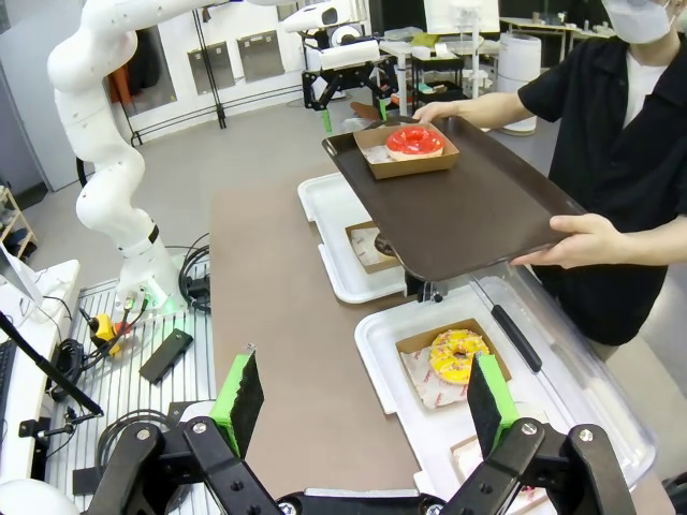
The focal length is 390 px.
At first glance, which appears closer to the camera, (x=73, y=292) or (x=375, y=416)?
(x=375, y=416)

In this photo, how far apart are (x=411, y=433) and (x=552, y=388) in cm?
23.7

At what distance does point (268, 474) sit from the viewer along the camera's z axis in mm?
494

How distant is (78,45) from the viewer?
0.506 metres

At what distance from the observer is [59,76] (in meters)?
0.525

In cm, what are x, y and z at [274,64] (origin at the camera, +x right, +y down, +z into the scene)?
(-83.4, -223.6, 390.5)

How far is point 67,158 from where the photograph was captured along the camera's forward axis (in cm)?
344.2

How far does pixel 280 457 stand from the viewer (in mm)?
512

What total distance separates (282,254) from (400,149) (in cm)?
37.3

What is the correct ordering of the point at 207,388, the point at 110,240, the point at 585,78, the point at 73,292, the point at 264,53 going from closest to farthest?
the point at 585,78 → the point at 207,388 → the point at 73,292 → the point at 110,240 → the point at 264,53

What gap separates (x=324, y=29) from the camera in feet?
1.525

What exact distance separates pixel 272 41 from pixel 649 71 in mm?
4171

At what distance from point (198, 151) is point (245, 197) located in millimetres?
2830

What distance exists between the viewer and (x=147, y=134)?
12.799ft

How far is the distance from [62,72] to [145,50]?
375.4 cm

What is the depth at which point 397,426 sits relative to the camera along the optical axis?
532 mm

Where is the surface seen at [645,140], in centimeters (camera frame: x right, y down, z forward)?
(43.5, -18.3, 43.2)

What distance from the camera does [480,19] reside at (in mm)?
2675

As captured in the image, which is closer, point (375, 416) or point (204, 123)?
point (375, 416)

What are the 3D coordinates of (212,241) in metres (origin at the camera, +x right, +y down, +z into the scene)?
(-0.334, -0.056, 0.909)

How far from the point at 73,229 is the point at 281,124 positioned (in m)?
2.209

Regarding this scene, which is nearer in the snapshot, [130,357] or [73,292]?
[130,357]

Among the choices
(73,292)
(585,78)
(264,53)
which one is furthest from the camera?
(264,53)
